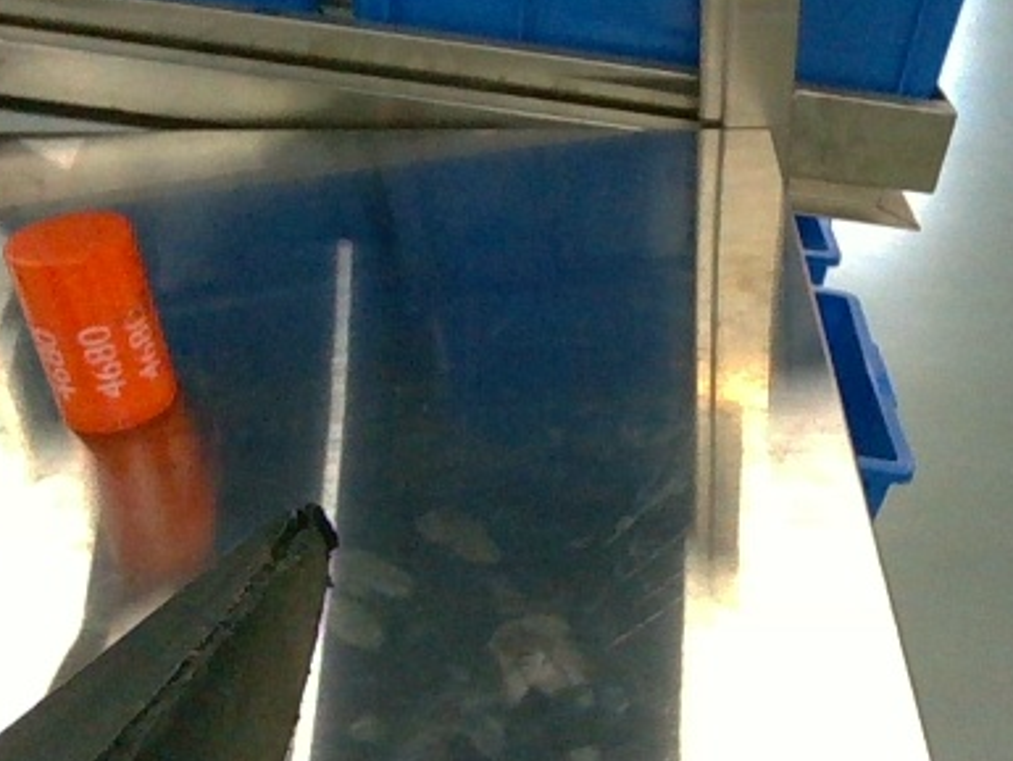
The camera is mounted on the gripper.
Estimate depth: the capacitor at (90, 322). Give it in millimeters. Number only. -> 418
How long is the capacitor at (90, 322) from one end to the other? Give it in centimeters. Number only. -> 9.2
